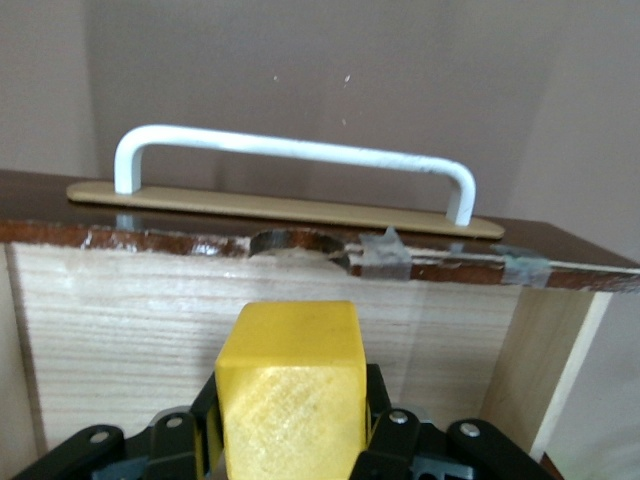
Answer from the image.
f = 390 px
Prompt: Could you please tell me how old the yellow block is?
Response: Sorry, the photo can't show its age.

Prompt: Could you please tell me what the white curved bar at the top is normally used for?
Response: Gripping and pulling, as a handle.

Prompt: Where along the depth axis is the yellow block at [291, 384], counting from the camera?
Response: 0.125 metres

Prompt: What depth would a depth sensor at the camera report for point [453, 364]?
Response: 0.256 metres

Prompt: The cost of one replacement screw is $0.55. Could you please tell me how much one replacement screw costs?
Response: One replacement screw costs $0.55.

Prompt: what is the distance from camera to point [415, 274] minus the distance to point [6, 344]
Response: -0.055 metres

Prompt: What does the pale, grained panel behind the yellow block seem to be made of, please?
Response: It seems to be made of light-coloured wood.

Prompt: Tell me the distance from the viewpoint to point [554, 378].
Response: 0.217 metres

